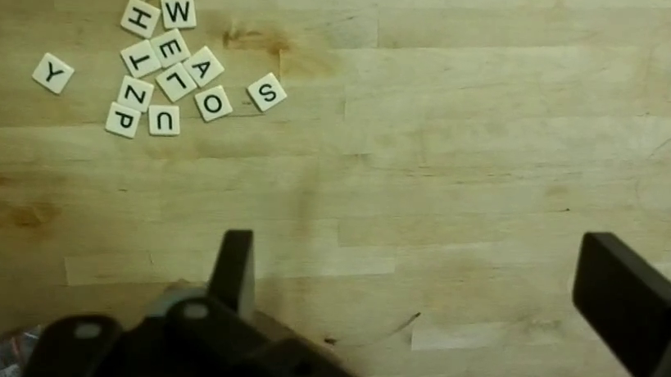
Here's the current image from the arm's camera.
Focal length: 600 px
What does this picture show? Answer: It shows a scattering of letter tiles on a light wooden surface, seen from above with dark gripper fingers at the edges.
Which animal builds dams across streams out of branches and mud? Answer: The beaver
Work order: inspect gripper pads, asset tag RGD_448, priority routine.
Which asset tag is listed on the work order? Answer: RGD_448
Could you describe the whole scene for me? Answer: A loose group of cream letter tiles lies on a pale wooden surface toward the upper left, with most of the surface left bare. Dark gripper parts reach in from the lower left and the right edge. Something shiny and hard to make out sits in the bottom left corner.
From the camera, how far is the tile at (x=203, y=66)? Use cm. Answer: 36.2 cm.
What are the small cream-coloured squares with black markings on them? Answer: Letter tiles
